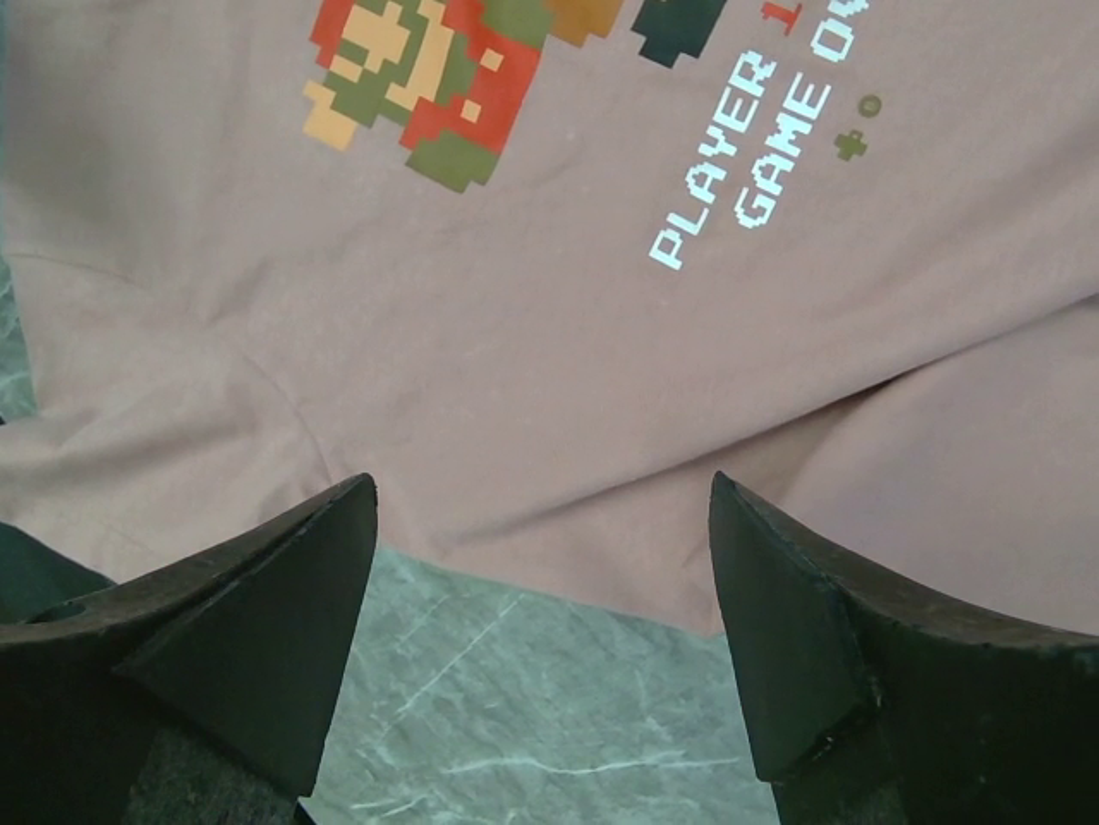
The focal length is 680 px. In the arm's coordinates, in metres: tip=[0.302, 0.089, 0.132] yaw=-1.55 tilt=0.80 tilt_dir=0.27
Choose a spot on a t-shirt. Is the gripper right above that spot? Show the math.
T-shirt: pixel (536, 265)
Going straight down, the gripper lands at: (625, 425)
Gap right in the image ~ -0.036 m
Gap up in the image ~ 0.062 m
Image right, in the arm's axes = (cos(yaw), sin(yaw)) = (cos(-1.55), sin(-1.55)) = (0.021, -1.000)
Image up, in the arm's axes = (-sin(yaw), cos(yaw)) = (1.000, 0.021)
Move = gap right * image right + gap up * image up = -0.036 * (0.021, -1.000) + 0.062 * (1.000, 0.021) = (0.061, 0.037) m
New position = tip + move = (0.302, 0.089) + (0.061, 0.037) = (0.363, 0.126) m
Distance to move = sqrt(0.061**2 + 0.037**2) = 0.071 m
Lined up (within 0.02 m)? 0.071 >= 0.02, so no
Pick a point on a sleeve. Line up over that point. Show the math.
Sleeve: pixel (162, 446)
Going straight down, the gripper lands at: (625, 425)
Gap right in the image ~ -0.224 m
Gap up in the image ~ -0.018 m
Image right, in the arm's axes = (cos(yaw), sin(yaw)) = (cos(-1.55), sin(-1.55)) = (0.021, -1.000)
Image up, in the arm's axes = (-sin(yaw), cos(yaw)) = (1.000, 0.021)
Move = gap right * image right + gap up * image up = -0.224 * (0.021, -1.000) + (-0.018) * (1.000, 0.021) = (-0.023, 0.224) m
New position = tip + move = (0.302, 0.089) + (-0.023, 0.224) = (0.279, 0.313) m
Distance to move = sqrt((-0.023)**2 + 0.224**2) = 0.225 m
Already lined up (within 0.02 m)? 0.225 >= 0.02, so no
